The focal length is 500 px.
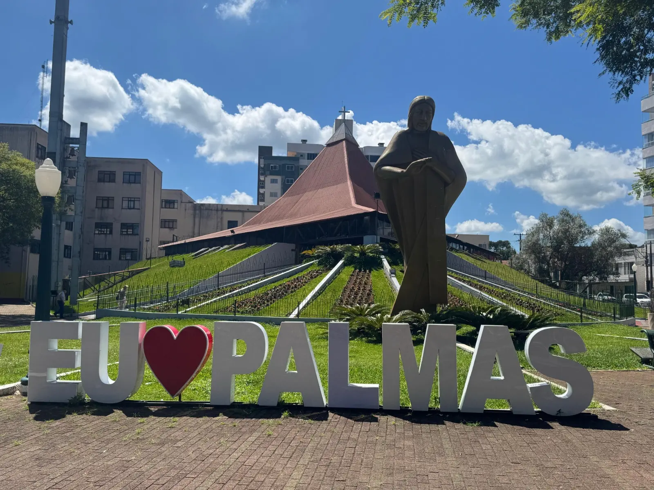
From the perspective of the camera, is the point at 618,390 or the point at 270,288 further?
the point at 270,288

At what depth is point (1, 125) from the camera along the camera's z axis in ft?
124

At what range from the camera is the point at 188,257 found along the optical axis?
132ft

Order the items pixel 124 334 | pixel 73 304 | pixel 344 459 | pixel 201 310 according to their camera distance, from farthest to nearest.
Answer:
pixel 73 304, pixel 201 310, pixel 124 334, pixel 344 459

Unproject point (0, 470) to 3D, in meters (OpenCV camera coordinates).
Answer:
(-2.86, 1.97, 4.35)

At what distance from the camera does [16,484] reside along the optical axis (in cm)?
404

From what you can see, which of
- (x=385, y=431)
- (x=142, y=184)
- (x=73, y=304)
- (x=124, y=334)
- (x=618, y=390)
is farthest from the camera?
(x=142, y=184)

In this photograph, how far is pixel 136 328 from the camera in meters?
6.61

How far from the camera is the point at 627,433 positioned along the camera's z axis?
5.50 metres

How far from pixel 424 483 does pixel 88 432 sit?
3693 mm

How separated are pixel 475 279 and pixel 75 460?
2318cm

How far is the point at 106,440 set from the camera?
519 cm

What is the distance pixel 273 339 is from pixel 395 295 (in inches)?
267

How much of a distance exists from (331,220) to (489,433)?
25.6 m

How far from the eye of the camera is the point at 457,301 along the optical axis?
676 inches

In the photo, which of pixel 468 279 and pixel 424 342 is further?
pixel 468 279

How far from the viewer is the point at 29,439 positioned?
522 centimetres

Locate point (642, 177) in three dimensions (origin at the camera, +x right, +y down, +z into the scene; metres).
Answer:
(8.53, -1.84, 13.44)

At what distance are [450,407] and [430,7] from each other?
7675mm

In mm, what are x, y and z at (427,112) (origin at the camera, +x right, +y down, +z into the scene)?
(2429, -3221, 12031)

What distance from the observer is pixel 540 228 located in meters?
42.5

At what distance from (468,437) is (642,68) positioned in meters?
9.22

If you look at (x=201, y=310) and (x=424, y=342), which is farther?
(x=201, y=310)
